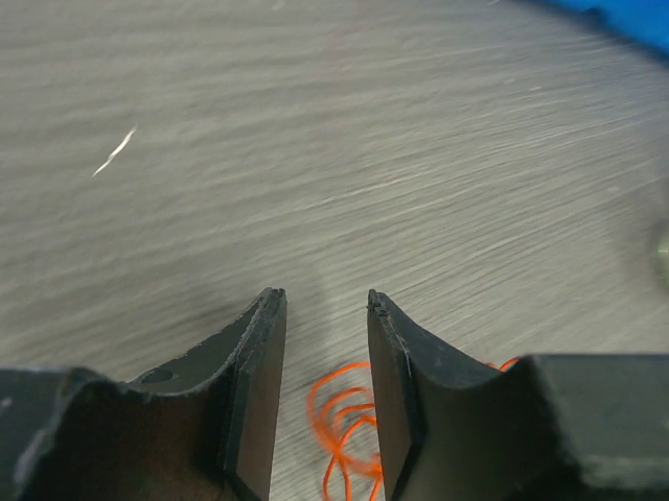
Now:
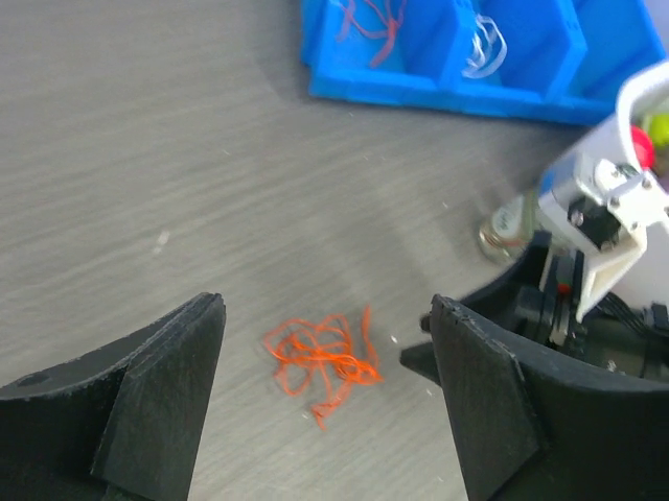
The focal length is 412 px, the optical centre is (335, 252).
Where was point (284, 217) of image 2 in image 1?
[364, 154]
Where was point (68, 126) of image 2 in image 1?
out of view
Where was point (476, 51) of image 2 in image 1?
out of view
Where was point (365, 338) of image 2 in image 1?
hidden
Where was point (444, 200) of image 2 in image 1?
[614, 181]
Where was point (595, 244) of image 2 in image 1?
moved
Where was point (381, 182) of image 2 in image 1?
[527, 127]
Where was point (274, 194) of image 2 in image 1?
[351, 106]
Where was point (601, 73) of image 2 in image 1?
out of view
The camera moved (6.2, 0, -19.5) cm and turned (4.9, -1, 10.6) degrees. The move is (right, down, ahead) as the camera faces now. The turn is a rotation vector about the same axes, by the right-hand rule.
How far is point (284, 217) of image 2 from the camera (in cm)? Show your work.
Same point in image 1: (364, 154)
Lens distortion: small
Without the rotation = (364, 154) rotated by (-4.9, 1, -10.6) degrees = (356, 186)
Disparity in x = 356 − 284 = 72 px
Pixels from centre = 356 − 335 = 21 px
Depth = (focal length × move right − pixels from centre × move ahead) ÷ disparity = (412 × 6.2 − 21 × (-19.5)) ÷ 72 = (2554.4 − (-409.5)) ÷ 72 = 2963.9 ÷ 72 = 41.2 cm
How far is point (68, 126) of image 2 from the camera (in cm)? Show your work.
Same point in image 1: out of view, so can't triangulate
Depth ≈ 37.5 cm
